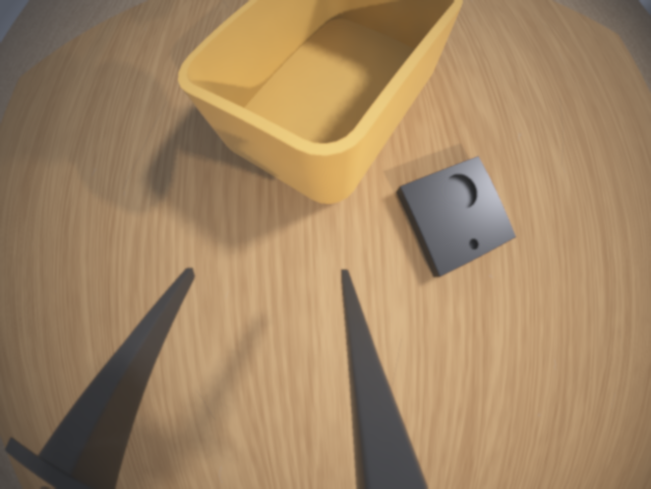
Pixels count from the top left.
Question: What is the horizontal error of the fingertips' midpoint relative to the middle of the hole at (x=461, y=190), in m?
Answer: 0.13

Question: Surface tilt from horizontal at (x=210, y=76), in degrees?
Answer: 90

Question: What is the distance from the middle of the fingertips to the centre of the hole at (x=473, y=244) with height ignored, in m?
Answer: 0.13

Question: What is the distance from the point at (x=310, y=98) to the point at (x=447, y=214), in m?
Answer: 0.14

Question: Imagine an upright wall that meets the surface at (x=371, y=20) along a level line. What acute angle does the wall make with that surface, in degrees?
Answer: 0

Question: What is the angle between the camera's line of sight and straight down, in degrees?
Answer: 7

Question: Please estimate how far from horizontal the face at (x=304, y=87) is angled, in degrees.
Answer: 0

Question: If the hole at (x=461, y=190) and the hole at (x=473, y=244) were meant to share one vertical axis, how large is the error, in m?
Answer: 0.04

